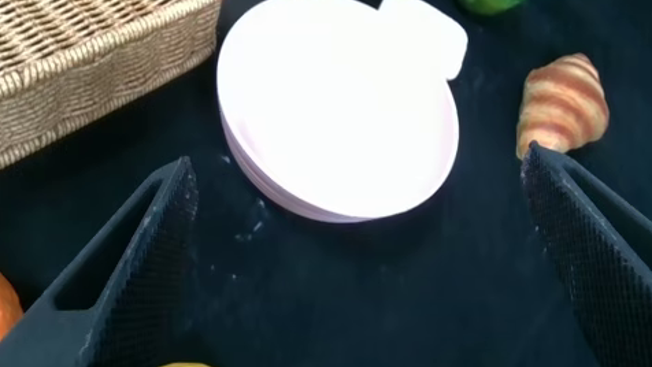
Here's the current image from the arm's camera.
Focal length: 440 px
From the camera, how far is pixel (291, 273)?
27.6 cm.
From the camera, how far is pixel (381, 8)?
37.0 cm.
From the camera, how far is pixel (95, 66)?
22.6 cm.
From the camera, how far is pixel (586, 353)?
33.5 cm.
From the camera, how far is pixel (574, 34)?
50.5 cm.
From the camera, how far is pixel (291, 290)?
27.1 cm.
